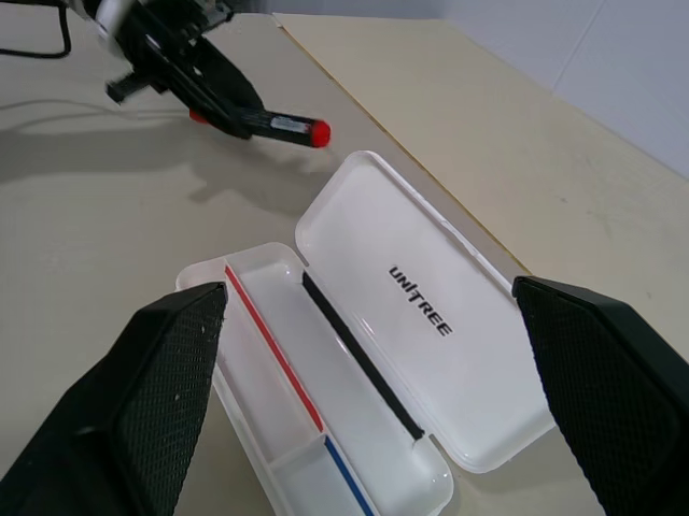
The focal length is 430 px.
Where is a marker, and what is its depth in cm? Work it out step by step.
Pixel: (287, 128)
Edges: (240, 120), (329, 135)
Span in pixels = sqrt((329 - 240)^2 + (135 - 120)^2) = 90 px
Real span ≈ 6.8 cm
Distance = focal length * real span / span in pixels = 430 * 6.8 / 90 = 32.5 cm
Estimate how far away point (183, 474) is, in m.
0.076
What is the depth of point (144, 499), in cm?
6.2
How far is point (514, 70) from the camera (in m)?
0.718
